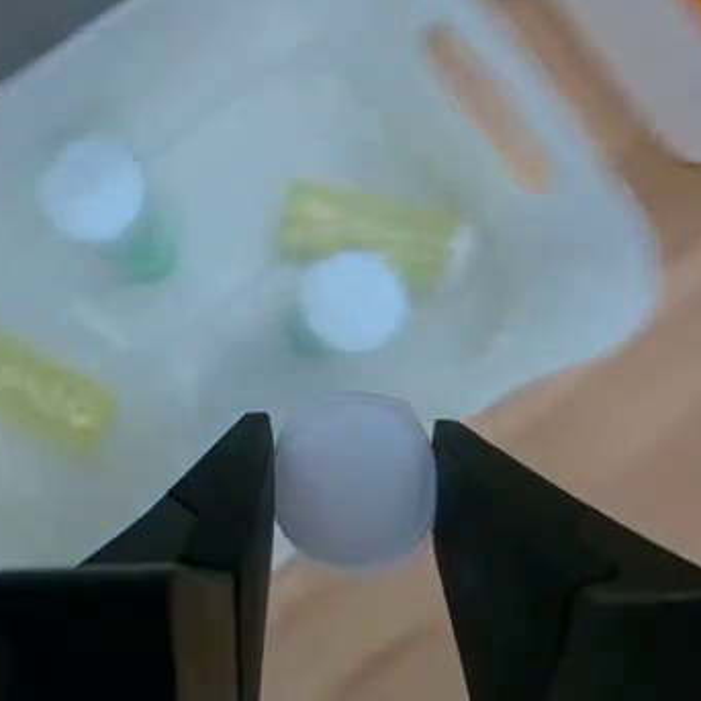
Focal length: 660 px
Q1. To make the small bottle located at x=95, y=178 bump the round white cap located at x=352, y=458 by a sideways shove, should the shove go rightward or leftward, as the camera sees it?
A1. rightward

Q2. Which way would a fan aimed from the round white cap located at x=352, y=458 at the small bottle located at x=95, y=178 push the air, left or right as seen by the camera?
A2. left

